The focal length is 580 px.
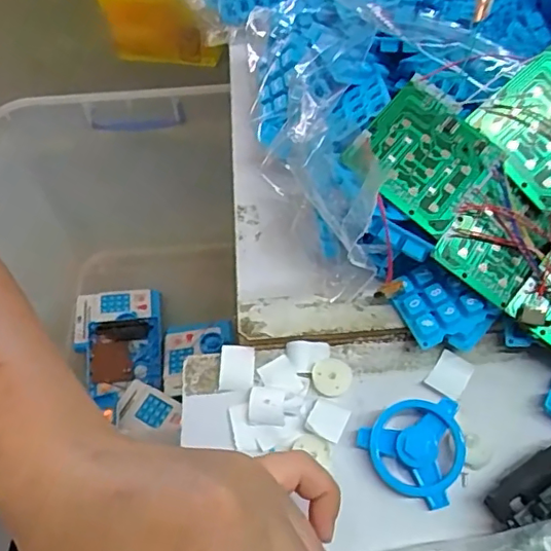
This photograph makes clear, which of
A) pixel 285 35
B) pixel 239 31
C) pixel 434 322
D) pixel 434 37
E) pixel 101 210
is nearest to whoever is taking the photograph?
pixel 434 322

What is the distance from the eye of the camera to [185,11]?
1.45 metres

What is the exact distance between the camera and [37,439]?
8.73 inches

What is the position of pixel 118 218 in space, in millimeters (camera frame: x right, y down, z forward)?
(-336, -123, 1252)

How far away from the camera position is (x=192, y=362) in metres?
0.36

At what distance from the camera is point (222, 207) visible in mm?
1214

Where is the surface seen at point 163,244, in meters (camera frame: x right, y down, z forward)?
(-0.240, -0.068, 1.254)

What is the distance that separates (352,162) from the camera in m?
0.33

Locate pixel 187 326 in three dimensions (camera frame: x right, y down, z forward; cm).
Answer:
(-16.7, 9.6, 110.8)

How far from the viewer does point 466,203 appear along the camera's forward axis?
12.86 inches

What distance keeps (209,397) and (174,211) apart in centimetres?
93.3

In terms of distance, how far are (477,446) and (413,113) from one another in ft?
0.62

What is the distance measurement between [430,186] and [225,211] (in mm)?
910

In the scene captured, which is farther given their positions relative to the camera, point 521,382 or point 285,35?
point 285,35

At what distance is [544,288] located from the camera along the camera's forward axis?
1.066 feet

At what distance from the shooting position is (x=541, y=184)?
331 mm

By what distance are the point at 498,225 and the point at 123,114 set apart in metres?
0.83

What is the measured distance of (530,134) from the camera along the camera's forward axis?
1.095 ft

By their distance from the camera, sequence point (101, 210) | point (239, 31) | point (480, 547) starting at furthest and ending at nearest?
1. point (101, 210)
2. point (239, 31)
3. point (480, 547)

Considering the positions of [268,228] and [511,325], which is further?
[268,228]

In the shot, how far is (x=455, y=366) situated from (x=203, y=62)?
4.647 ft

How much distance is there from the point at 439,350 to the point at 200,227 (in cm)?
93.6

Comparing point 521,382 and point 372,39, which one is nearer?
point 521,382
